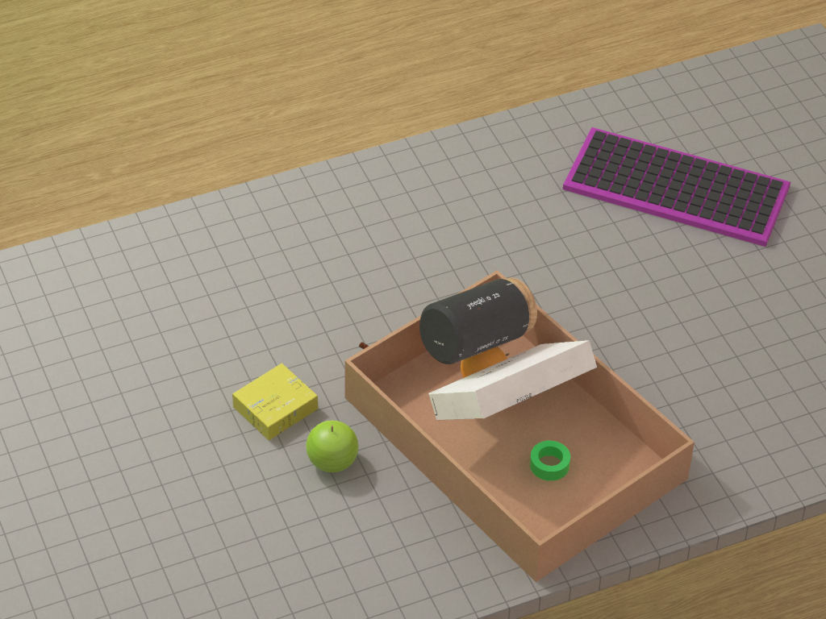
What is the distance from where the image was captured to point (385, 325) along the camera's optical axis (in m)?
3.15

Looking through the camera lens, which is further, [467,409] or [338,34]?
[338,34]

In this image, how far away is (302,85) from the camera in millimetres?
4461

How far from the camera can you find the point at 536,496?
2953mm

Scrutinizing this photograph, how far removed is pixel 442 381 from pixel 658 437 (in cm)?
30.1

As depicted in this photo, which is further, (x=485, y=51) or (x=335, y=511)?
(x=485, y=51)

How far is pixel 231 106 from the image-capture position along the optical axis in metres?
4.42

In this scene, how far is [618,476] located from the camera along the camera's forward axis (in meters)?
2.98

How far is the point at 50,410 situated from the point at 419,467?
49.0 cm

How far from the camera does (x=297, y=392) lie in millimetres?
3030

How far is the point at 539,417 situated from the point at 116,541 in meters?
0.57

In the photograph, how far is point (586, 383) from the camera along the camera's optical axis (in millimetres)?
3061

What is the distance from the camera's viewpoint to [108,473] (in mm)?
2968

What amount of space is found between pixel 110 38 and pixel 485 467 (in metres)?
1.85

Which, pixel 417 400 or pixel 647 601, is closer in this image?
pixel 417 400

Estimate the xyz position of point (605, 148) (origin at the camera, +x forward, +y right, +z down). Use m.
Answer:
(3.368, 0.278, -0.233)

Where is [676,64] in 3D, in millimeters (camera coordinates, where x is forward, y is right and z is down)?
(3521, 399, -372)
